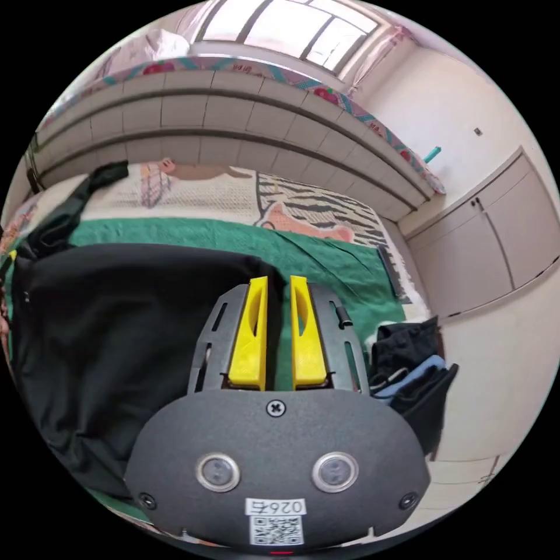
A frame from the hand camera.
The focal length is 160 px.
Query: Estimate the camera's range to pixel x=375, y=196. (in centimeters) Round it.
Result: About 151 centimeters from the camera.
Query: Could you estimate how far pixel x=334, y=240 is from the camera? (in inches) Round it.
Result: Pixel x=334, y=240 sits about 21 inches away.
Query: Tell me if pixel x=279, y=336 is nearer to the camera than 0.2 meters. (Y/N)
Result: N
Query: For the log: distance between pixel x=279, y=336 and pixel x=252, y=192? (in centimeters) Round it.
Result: Straight line: 45 centimeters.
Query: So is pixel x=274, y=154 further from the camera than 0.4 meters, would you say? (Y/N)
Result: Y
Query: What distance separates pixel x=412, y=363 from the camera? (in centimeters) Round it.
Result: Somewhere near 33 centimeters.
